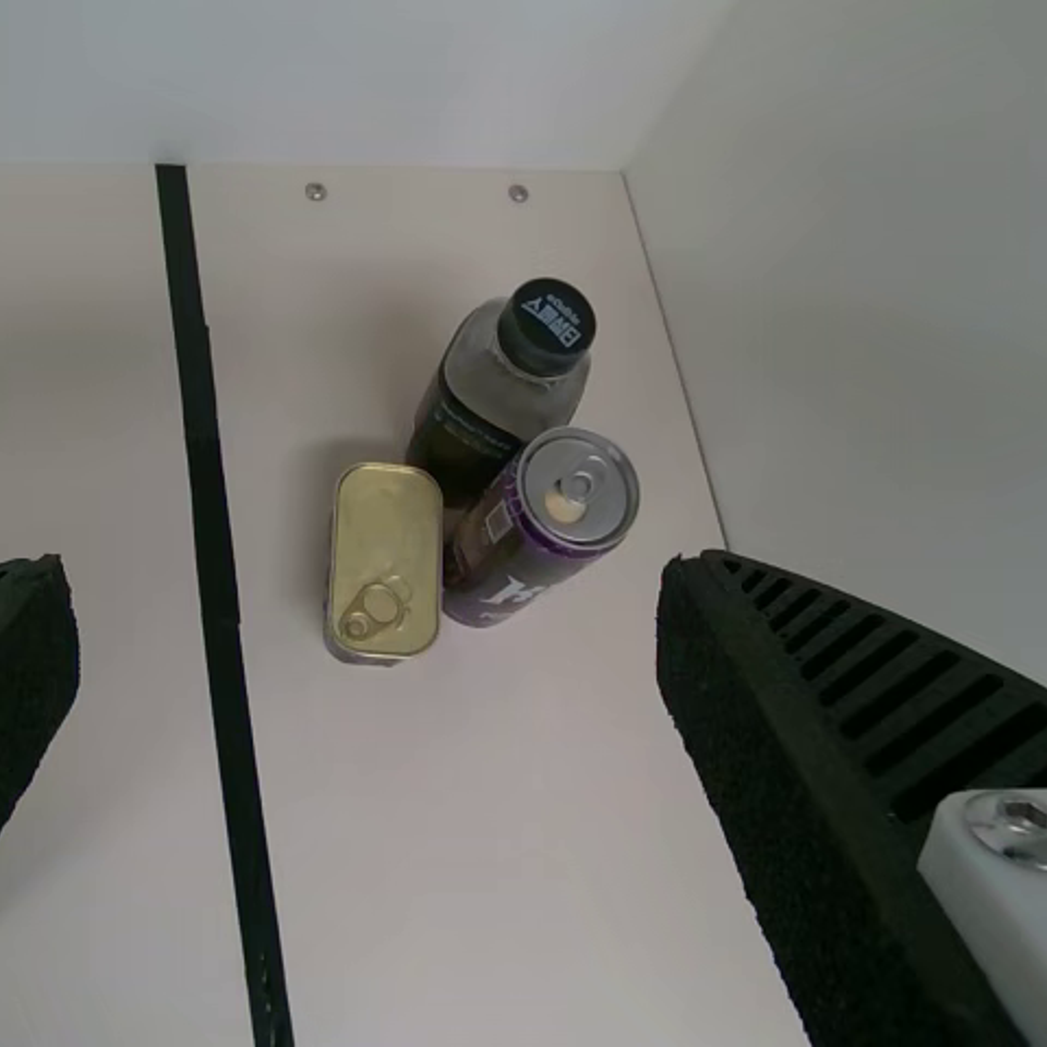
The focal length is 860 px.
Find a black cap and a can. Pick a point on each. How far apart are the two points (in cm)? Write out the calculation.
Black cap: at (546, 326), depth ≈ 35.9 cm
Can: at (561, 507), depth ≈ 35.2 cm
Offset in the image plane ≈ 7.6 cm
Depth offset = 35.9 − 35.2 = 0.7 cm
Straight-line distance = √(offset in the image plane² + depth offset²) = √(7.6² + 0.7²) = 7.6 cm
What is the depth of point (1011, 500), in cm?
35.7
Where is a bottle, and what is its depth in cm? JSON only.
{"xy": [511, 376], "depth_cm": 37.9}
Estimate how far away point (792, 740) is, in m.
0.07
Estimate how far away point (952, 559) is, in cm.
38.8
